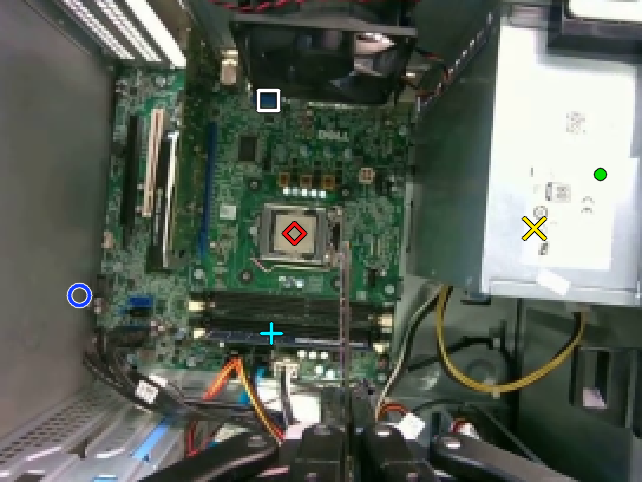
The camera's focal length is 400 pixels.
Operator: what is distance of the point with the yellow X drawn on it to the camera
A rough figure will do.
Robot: ~7 in
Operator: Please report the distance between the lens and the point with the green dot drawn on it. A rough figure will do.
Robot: ~7 in
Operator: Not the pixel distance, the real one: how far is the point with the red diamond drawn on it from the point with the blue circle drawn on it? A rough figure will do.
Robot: ~7 in
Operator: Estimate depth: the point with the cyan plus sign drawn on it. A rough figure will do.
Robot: ~12 in
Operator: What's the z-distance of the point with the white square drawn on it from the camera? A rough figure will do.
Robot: ~13 in
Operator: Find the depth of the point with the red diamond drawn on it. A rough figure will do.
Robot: ~13 in
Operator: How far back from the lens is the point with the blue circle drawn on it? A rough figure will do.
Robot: ~12 in
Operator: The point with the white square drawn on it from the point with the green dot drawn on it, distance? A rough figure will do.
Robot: ~9 in
